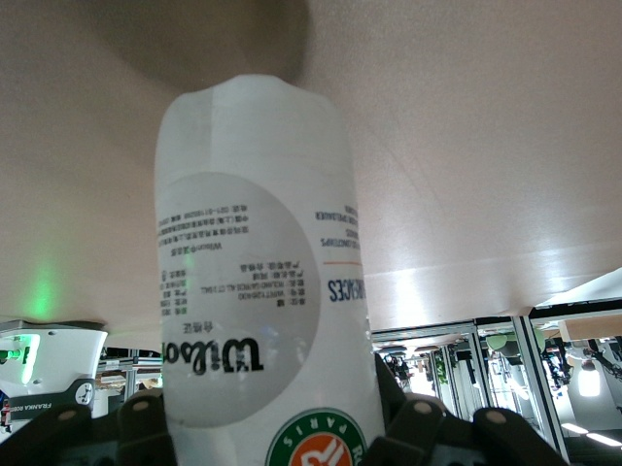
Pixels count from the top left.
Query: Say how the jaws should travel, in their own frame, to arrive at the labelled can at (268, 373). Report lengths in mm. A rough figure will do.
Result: left by 1 millimetre, up by 32 millimetres, back by 63 millimetres
